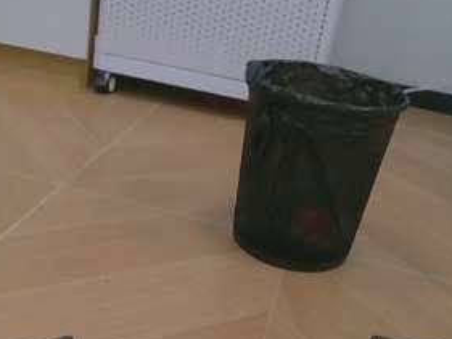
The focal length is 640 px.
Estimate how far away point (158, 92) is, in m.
1.662
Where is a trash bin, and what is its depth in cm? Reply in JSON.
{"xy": [322, 121], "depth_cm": 82.0}
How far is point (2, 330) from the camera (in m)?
0.728
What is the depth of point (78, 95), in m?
1.551
